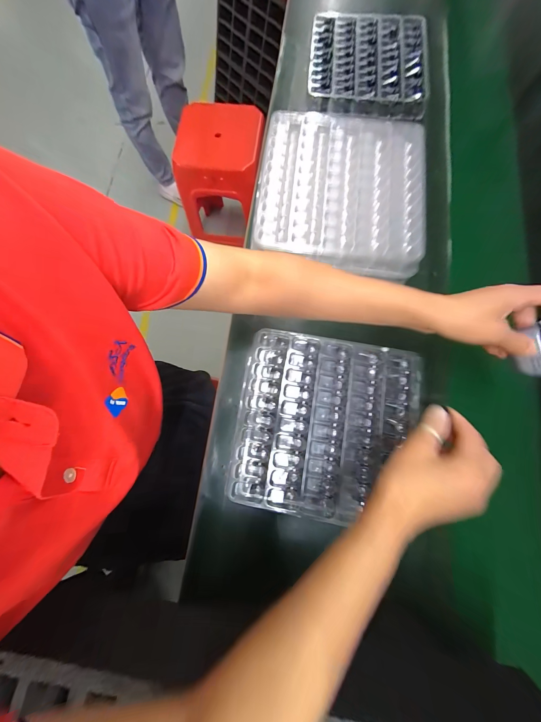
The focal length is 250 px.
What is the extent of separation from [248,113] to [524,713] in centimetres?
138.8

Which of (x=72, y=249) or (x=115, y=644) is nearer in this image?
(x=72, y=249)

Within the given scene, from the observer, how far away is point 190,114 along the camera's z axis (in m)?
0.885

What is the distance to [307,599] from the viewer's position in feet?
0.631

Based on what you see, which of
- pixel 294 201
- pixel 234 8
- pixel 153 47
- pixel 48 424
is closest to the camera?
pixel 48 424

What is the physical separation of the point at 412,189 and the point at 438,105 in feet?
0.963

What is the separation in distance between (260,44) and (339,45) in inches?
38.55

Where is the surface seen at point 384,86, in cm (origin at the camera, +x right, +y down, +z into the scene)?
(24.7, -59.1, 53.3)

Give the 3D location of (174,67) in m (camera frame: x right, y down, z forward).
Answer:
(-0.405, -1.232, 1.039)

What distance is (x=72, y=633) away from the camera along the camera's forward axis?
0.231 meters

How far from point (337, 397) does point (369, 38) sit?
81.9cm

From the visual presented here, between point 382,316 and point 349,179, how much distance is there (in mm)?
275

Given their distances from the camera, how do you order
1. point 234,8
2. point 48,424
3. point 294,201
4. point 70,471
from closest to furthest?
1. point 48,424
2. point 70,471
3. point 294,201
4. point 234,8

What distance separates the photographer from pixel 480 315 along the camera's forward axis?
262mm

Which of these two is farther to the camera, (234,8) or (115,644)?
(234,8)

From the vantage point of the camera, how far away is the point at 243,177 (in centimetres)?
85.9

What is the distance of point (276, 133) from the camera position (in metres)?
0.408

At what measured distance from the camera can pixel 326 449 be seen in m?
0.374

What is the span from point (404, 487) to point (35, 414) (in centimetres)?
28.4

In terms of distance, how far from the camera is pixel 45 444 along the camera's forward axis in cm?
14.8

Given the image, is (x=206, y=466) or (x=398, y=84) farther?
(x=398, y=84)

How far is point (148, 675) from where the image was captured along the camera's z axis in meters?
0.198

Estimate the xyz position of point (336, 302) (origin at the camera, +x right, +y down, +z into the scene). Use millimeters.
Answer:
(77, -69, 291)
